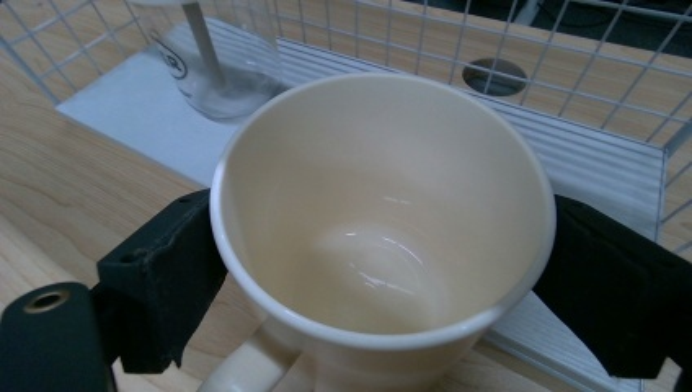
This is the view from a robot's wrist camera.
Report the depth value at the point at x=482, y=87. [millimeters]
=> 270
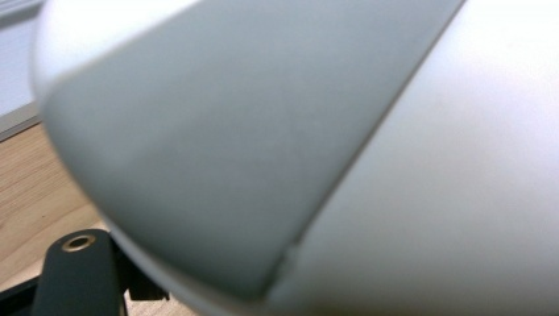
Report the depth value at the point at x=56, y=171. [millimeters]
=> 152
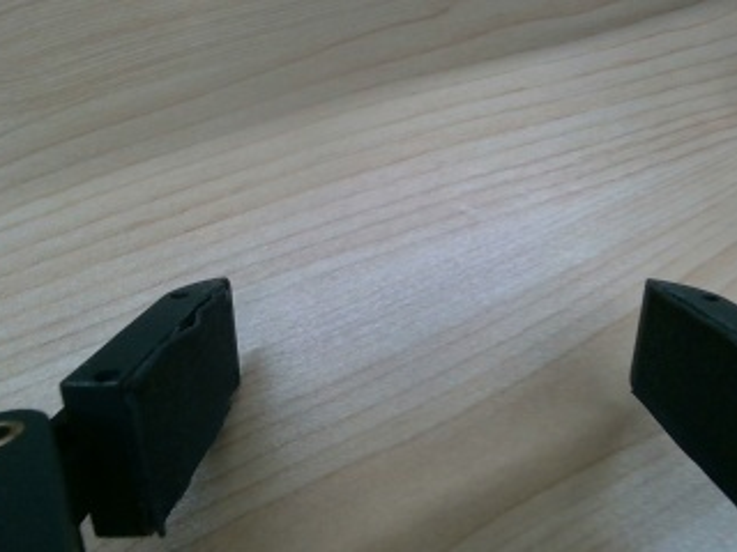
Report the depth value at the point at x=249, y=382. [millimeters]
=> 103
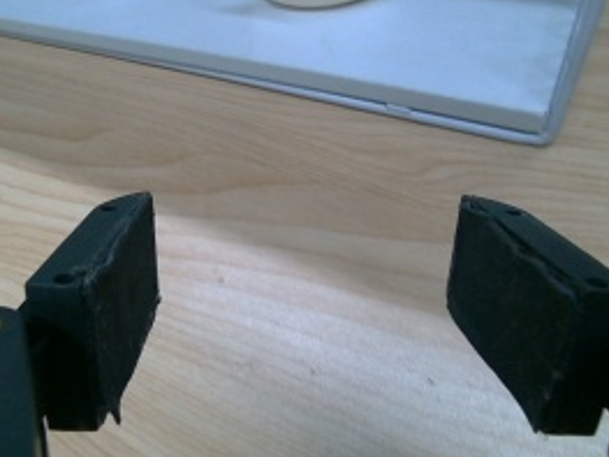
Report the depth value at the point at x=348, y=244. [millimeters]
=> 181
